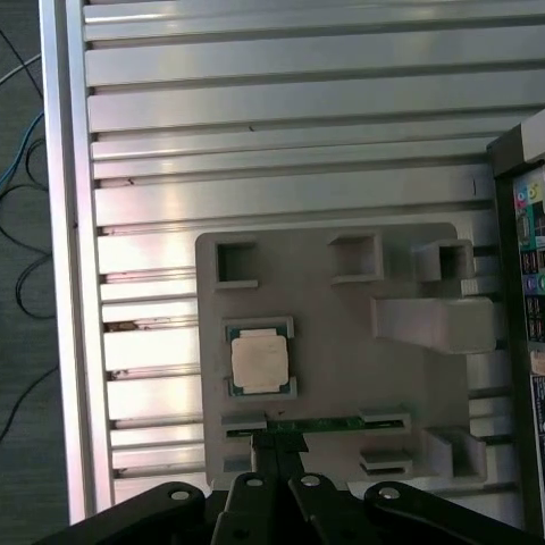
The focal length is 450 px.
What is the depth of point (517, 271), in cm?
35.9
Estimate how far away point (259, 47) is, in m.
0.38
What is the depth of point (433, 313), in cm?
24.4
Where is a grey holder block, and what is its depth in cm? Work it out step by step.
Pixel: (449, 326)
Edges: (433, 299), (434, 350)
Size in pixels = sqrt((434 - 433)^2 + (350 - 299)^2) = 51 px
Actual size: about 2.7 cm
Depth = focal length * actual size / size in pixels = 450 * 2.7 / 51 = 23.8 cm
